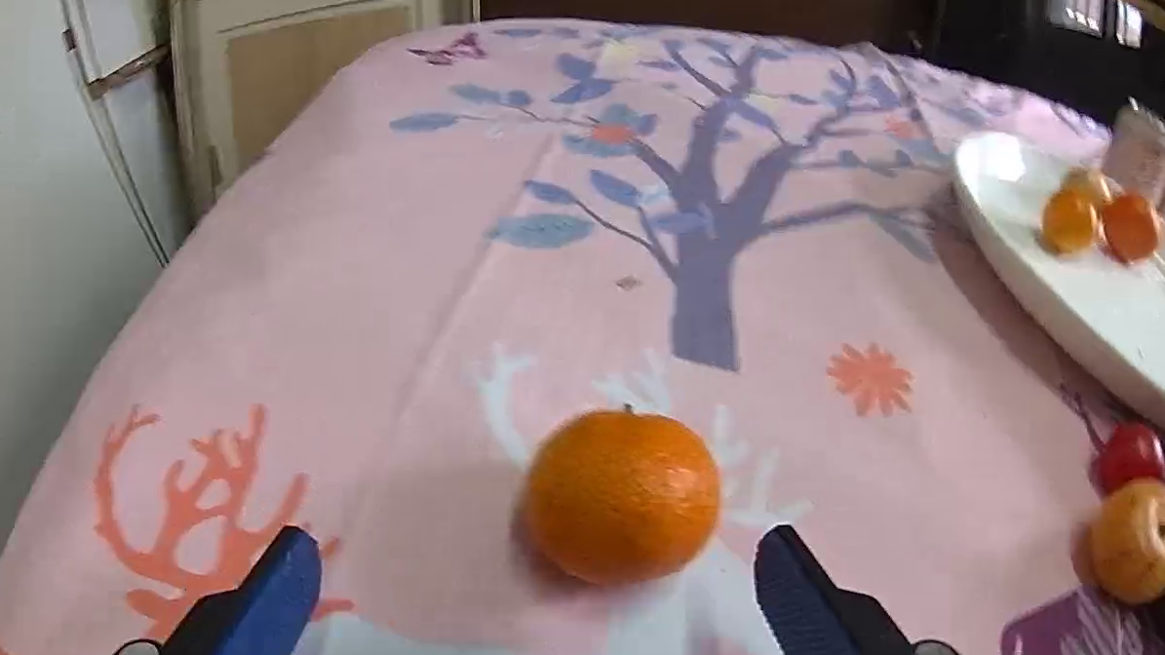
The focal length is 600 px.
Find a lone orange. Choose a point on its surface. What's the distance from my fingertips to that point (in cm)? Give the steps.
Where the fingertips would meet: pixel (535, 531), depth ≈ 13.1 cm
Lone orange: pixel (624, 496), depth ≈ 12.4 cm
Ahead = object depth − fingertip depth = 12.4 − 13.1 = -0.7 cm
Right of the fingertips ≈ 1.9 cm
Down from the fingertips ≈ -0.9 cm
Total distance = √(ahead² + right² + down²) = √((-0.7)² + 1.9² + (-0.9)²) = 2.2 cm
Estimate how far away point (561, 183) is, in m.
0.279
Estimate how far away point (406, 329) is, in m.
0.207
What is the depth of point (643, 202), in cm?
26.9
